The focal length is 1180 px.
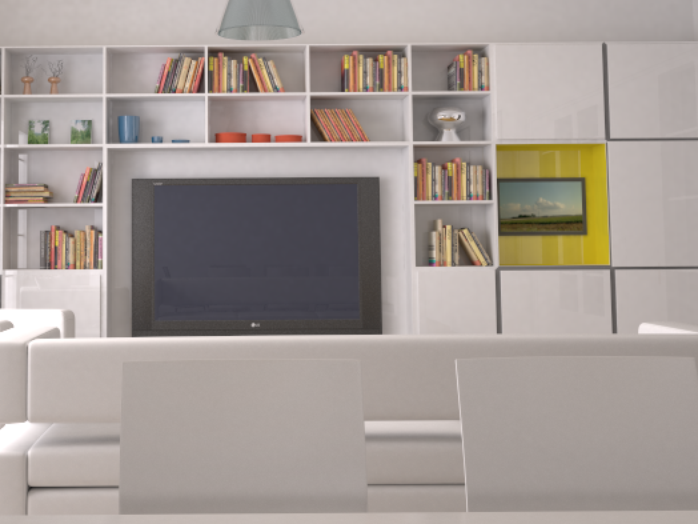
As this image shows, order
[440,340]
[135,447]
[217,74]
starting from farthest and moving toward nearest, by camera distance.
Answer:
[217,74], [440,340], [135,447]

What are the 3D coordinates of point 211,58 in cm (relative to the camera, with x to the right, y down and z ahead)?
(-90, -134, 768)

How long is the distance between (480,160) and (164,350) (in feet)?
15.2

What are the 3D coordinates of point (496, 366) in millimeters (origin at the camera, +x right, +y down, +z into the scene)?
(289, 204, 2427)

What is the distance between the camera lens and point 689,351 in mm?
3997

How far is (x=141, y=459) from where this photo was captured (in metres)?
2.29

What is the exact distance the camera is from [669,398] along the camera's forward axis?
2433mm

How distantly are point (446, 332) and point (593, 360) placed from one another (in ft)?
17.5

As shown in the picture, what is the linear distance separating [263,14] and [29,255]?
288 centimetres

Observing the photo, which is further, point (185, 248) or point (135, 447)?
point (185, 248)

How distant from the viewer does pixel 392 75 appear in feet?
25.7

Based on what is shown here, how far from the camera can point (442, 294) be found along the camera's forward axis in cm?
778

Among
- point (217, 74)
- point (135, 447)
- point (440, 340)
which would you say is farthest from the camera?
point (217, 74)

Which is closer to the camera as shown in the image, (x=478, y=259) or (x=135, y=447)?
(x=135, y=447)

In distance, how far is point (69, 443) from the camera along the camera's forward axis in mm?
3866

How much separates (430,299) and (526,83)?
5.07 ft

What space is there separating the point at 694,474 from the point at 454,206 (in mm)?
5750

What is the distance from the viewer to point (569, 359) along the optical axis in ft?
8.09

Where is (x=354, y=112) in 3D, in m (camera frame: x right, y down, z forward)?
(0.04, -1.01, 8.01)

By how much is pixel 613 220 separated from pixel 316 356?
444 centimetres

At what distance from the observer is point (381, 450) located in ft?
12.8

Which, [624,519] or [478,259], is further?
[478,259]

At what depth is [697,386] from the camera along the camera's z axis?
243 cm
